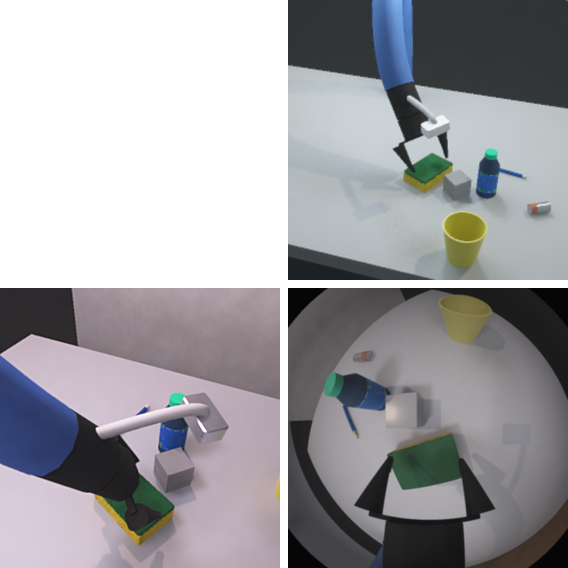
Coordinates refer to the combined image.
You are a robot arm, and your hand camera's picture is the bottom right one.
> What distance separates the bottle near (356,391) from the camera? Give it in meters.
0.110 m.
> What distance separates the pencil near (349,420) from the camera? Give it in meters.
0.209 m.
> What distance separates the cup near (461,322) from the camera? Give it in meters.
0.102 m.
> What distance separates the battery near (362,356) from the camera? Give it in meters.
0.178 m.
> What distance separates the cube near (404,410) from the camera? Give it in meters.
0.143 m.
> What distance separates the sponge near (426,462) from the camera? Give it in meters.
0.156 m.
